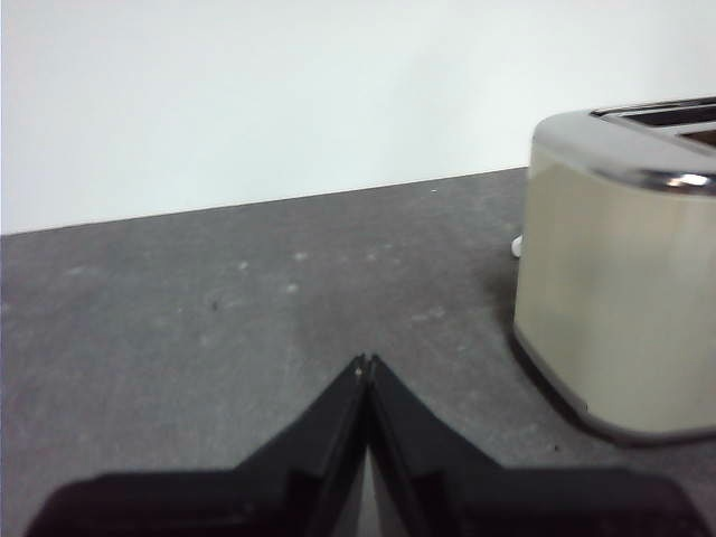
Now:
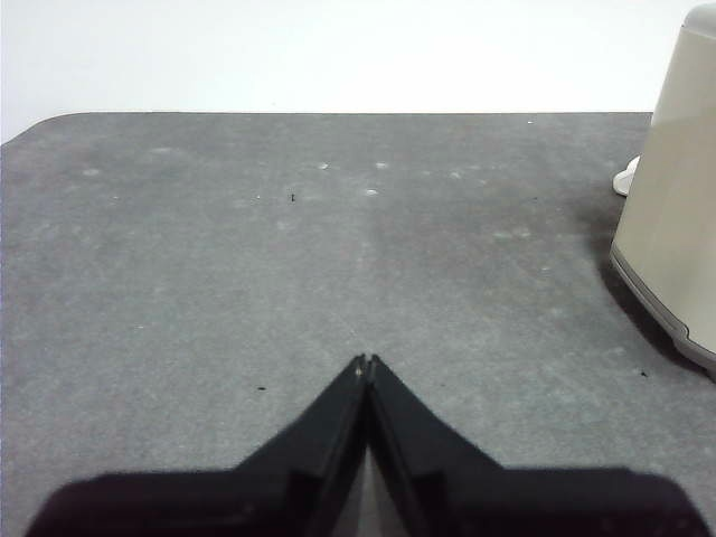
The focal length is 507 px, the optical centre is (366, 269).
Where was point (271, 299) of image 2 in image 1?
[200, 429]
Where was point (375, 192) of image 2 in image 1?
[296, 288]
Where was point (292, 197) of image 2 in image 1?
[214, 306]
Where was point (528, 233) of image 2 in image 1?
[442, 312]
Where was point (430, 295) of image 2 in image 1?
hidden
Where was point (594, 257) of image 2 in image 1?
[503, 330]
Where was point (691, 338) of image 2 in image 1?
[591, 411]
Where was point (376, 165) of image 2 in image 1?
[295, 256]
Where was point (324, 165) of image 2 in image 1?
[244, 263]
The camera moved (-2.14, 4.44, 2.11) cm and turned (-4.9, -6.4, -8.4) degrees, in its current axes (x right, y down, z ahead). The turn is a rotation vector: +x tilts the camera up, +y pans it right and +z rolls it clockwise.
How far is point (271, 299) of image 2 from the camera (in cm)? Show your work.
In image 1: (200, 429)
Lens distortion: small
Corrected for the turn = (200, 429) rotated by (4.9, 6.4, 8.4) degrees = (246, 358)
Parallax in y = 358 - 299 = 59 px
Pixels from centre = 358 - 269 = 89 px
Depth = (focal length · move down - pixels from centre · move ahead) / parallax = (507 · 4.44 - 89 · 2.11) / 59 = (2251.08 - 187.79) / 59 = 2063.29 / 59 = 35.0 cm
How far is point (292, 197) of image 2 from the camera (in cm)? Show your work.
In image 1: (214, 306)
Lens distortion: small
Corrected for the turn = (214, 306) rotated by (4.9, 6.4, 8.4) degrees = (273, 244)
Parallax in y = 244 - 197 = 47 px
Pixels from centre = 244 - 269 = -25 px
Depth = (focal length · move down - pixels from centre · move ahead) / parallax = (507 · 4.44 - (-25) · 2.11) / 47 = (2251.08 - (-52.75)) / 47 = 2303.83 / 47 = 49.0 cm
